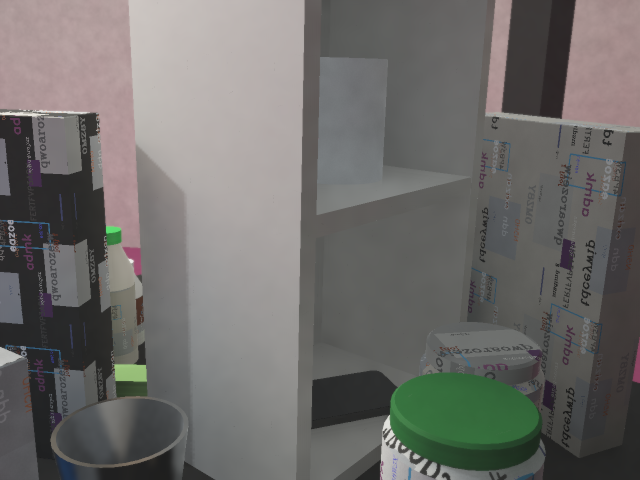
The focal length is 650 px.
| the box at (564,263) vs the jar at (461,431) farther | box |
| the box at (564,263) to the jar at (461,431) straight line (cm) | 28 |
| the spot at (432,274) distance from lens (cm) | 63 |
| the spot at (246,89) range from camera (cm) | 42 |
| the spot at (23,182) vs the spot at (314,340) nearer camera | spot at (23,182) |
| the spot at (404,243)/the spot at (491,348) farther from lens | spot at (404,243) |
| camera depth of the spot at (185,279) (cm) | 49 |
